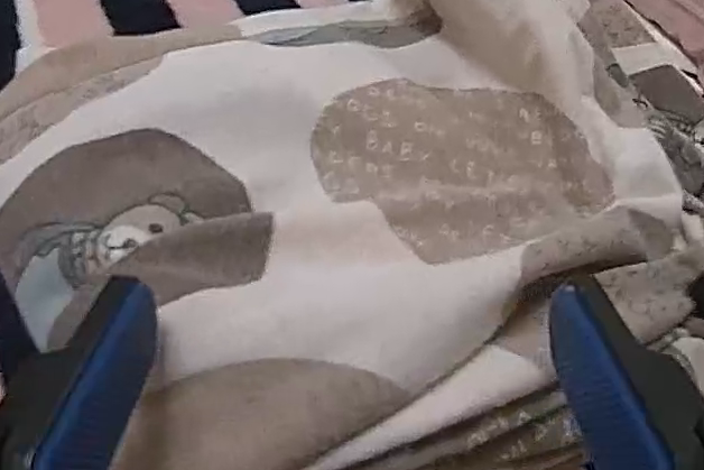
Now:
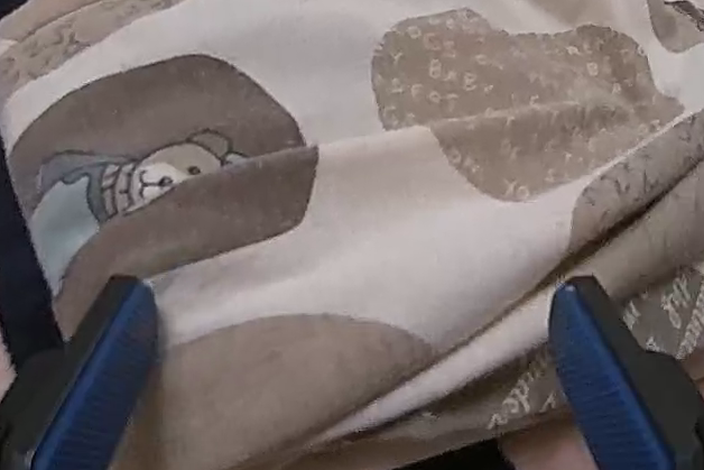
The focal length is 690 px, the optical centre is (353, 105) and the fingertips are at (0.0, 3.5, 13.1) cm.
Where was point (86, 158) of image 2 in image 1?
[56, 228]
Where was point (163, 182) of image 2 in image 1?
[127, 244]
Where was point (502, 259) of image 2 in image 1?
[460, 305]
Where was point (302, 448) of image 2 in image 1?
out of view
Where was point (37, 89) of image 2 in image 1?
[7, 170]
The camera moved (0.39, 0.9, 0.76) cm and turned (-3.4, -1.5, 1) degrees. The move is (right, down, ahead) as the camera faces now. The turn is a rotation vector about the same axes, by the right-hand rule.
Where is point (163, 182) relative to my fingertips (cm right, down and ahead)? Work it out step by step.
In image 1: (127, 244)
Lens distortion: too large to triangulate
Depth: about 14.7 cm
Right of the camera: about -4.2 cm
Down from the camera: about 1.7 cm
From the fingertips = (right, down, depth) - fingertips = (-4.2, 1.7, 14.7) - (0.0, 3.5, 13.1) = (-4.2, -1.8, 1.6) cm
Is that point where the fingertips would close? no
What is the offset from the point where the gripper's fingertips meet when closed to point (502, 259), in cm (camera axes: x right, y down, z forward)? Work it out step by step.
In image 1: (460, 305)
Lens distortion: too large to triangulate
Depth: about 14.1 cm
Right of the camera: about 3.2 cm
Down from the camera: about 3.2 cm
From the fingertips = (right, down, depth) - fingertips = (3.2, 3.2, 14.1) - (0.0, 3.5, 13.1) = (3.2, -0.3, 1.0) cm
Is that point where the fingertips would close? maybe
